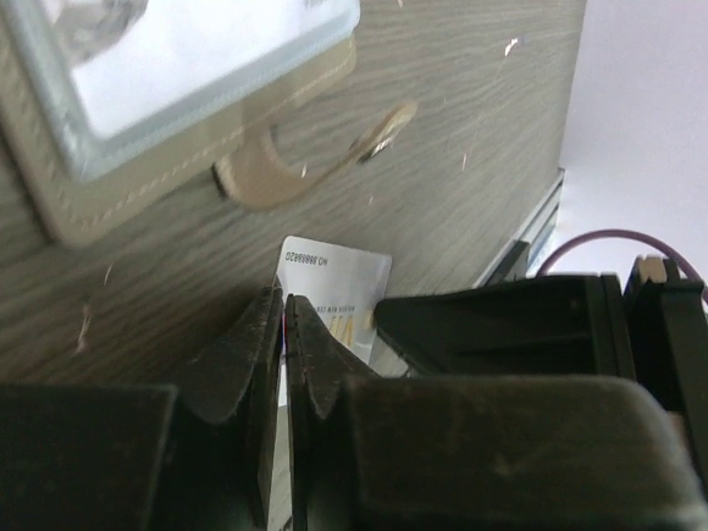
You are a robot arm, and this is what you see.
Prompt: How far from the camera would you say the taupe folding card holder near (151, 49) is?
[A] 4.1 centimetres
[B] 18.7 centimetres
[C] 8.8 centimetres
[D] 39.8 centimetres
Response: C

Prompt: Side offset from my fingertips to the taupe folding card holder?
[A] 2.0 centimetres to the right
[B] 2.0 centimetres to the left
Response: B

